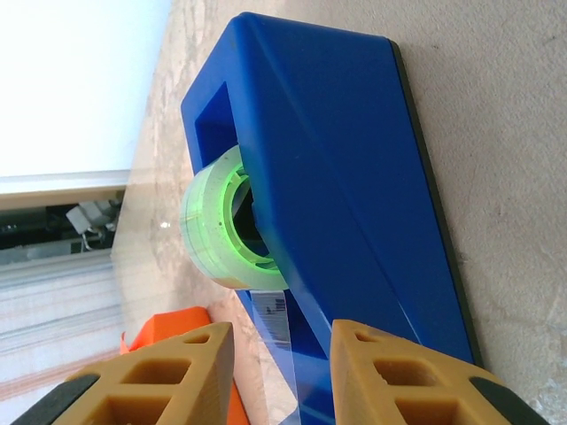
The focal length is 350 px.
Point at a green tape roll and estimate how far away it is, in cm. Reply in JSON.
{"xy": [219, 189], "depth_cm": 9.6}
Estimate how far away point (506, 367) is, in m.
0.111
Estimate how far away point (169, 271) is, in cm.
43.5
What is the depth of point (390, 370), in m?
0.073
